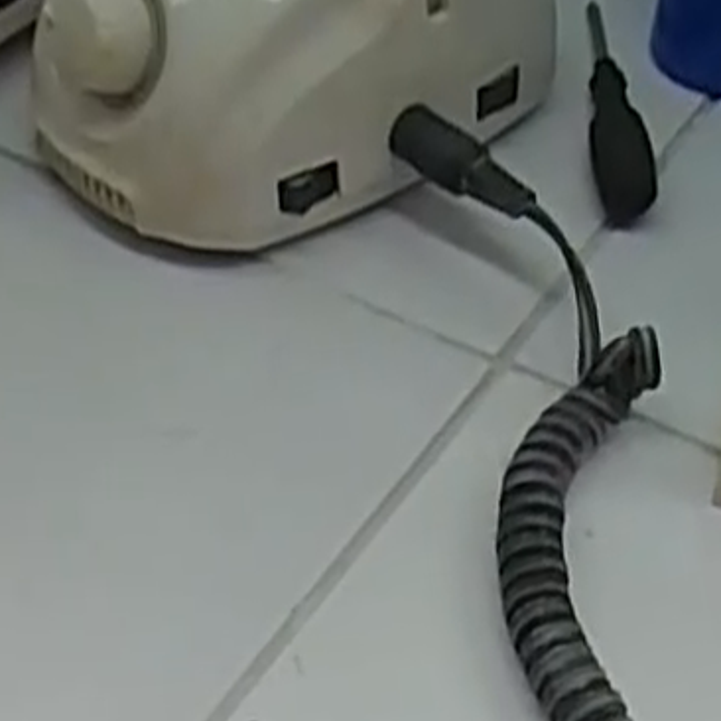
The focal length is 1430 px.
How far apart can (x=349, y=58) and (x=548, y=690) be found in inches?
6.64

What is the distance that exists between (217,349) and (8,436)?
99mm

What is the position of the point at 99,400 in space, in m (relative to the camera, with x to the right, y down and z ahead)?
(-0.083, 0.013, 0.452)

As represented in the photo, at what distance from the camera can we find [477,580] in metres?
0.327

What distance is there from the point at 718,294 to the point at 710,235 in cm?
1.8

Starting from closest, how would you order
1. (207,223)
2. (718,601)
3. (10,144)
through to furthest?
1. (718,601)
2. (207,223)
3. (10,144)

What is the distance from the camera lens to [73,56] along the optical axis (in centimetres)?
36.7

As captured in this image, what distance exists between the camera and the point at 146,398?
1.445ft

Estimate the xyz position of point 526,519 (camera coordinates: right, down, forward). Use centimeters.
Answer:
(3.8, 3.6, 32.6)

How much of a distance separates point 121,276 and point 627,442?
0.151 m

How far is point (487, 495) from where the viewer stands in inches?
13.30

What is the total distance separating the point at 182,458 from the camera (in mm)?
452

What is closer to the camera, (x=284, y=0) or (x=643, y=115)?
(x=284, y=0)

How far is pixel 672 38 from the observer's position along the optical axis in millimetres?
467

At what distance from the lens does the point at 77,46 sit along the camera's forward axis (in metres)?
0.364

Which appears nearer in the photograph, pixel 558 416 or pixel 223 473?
pixel 558 416

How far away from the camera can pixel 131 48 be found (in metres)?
0.365

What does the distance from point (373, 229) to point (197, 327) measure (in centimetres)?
5.8

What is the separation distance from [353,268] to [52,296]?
93 mm

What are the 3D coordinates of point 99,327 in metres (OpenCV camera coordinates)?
(-0.079, -0.010, 0.430)

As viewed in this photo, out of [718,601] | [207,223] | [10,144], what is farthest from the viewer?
[10,144]

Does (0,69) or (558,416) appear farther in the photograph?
(0,69)

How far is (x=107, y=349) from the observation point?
436 mm
